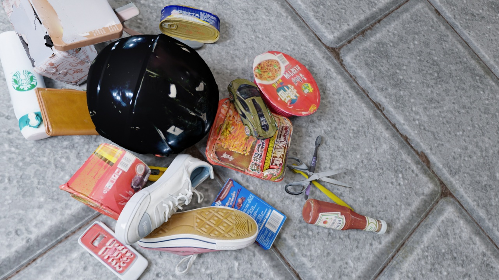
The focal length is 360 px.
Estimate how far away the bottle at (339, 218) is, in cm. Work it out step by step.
Edges: (302, 209), (387, 227)
True size ~ 20.2 cm
Size in pixels = sqrt((387 - 302)**2 + (227 - 209)**2) = 87 px
Distance = focal length * true size / size in pixels = 360 * 20.2 / 87 = 83.6 cm
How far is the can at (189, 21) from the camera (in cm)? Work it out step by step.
Edges: (160, 18), (219, 29)
True size ~ 14.8 cm
Size in pixels = sqrt((219 - 160)**2 + (29 - 18)**2) = 60 px
Distance = focal length * true size / size in pixels = 360 * 14.8 / 60 = 88.8 cm
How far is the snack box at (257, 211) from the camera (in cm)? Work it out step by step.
Edges: (218, 193), (277, 234)
True size ~ 15.8 cm
Size in pixels = sqrt((277 - 218)**2 + (234 - 193)**2) = 72 px
Distance = focal length * true size / size in pixels = 360 * 15.8 / 72 = 79.0 cm
